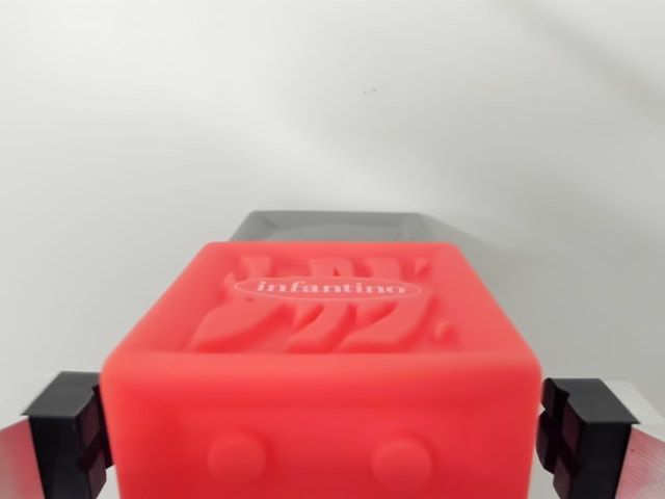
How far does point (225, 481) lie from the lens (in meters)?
0.070

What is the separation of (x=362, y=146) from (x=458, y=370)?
0.100 meters

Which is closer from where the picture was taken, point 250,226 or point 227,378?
point 227,378

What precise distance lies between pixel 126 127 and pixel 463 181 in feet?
0.334

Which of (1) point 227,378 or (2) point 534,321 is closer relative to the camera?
(1) point 227,378

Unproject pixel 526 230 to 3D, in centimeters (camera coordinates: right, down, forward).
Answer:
(5.7, -0.6, 16.4)

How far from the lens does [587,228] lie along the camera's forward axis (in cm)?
16.3

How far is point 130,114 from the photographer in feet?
0.510

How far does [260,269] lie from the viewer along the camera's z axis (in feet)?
0.307

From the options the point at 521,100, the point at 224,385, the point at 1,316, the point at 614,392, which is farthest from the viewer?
the point at 1,316

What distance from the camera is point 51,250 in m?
0.167

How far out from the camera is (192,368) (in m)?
0.067

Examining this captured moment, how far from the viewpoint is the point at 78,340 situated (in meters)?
0.176

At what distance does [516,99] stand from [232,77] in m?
0.082

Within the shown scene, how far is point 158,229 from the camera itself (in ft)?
0.542

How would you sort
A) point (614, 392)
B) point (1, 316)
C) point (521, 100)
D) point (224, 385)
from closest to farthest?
point (224, 385)
point (614, 392)
point (521, 100)
point (1, 316)

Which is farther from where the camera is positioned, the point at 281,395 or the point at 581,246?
the point at 581,246

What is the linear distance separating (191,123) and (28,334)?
0.298 feet

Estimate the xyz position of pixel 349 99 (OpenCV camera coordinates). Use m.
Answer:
(0.002, -0.044, 0.153)

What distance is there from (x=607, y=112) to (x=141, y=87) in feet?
0.443

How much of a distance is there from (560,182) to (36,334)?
17.5cm

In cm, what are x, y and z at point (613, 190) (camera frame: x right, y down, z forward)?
(8.2, -1.8, 16.0)

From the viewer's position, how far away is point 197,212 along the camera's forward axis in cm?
16.3
